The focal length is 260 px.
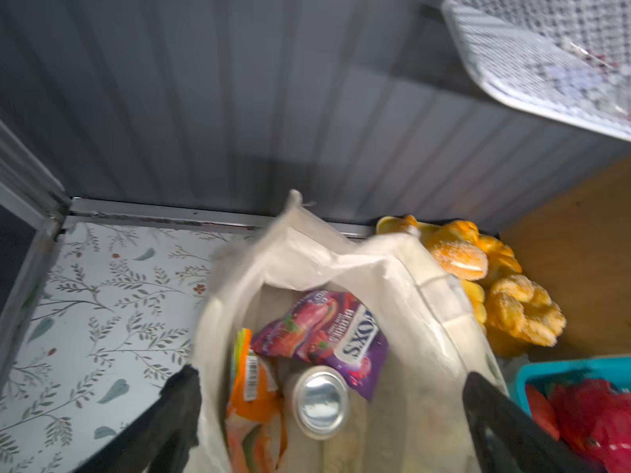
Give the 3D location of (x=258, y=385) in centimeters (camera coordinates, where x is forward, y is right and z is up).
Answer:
(26.6, -5.5, -13.8)

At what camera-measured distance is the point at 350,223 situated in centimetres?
53.9

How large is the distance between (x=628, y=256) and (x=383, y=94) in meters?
0.421

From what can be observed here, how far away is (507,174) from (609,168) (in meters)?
0.156

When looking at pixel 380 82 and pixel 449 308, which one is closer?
pixel 449 308

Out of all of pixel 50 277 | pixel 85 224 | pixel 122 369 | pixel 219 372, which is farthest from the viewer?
pixel 85 224

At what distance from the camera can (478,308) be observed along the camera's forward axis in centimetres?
43.5

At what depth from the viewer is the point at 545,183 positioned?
440mm

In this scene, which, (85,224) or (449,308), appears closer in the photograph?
(449,308)

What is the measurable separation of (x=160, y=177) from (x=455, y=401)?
1.492 feet

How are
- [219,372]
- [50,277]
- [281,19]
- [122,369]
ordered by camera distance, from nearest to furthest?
[219,372], [281,19], [122,369], [50,277]

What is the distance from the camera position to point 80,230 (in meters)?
0.404

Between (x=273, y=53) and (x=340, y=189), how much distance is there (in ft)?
0.737

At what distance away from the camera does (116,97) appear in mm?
296

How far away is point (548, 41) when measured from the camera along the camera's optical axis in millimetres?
181

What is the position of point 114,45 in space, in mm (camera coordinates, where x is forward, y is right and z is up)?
(252, -182, 162)

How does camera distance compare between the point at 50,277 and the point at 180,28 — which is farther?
the point at 50,277

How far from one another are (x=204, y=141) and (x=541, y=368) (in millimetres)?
544

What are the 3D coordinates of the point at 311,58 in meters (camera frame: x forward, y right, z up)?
(0.261, -0.003, 0.164)

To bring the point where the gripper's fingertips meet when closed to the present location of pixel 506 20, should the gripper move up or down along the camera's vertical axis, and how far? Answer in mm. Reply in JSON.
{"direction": "up", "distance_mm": 194}

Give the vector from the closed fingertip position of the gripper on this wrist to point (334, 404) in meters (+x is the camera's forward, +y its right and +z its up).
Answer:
(0.152, 0.014, -0.095)

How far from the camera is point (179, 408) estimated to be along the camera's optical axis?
0.274 ft

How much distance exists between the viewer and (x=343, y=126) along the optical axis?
1.092 ft

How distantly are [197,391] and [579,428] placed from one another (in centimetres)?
47.4

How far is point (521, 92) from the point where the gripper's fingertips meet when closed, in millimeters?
179

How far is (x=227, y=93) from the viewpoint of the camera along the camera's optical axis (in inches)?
11.52

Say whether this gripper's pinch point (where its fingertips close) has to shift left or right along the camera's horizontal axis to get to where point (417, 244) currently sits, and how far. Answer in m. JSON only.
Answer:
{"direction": "right", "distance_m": 0.092}
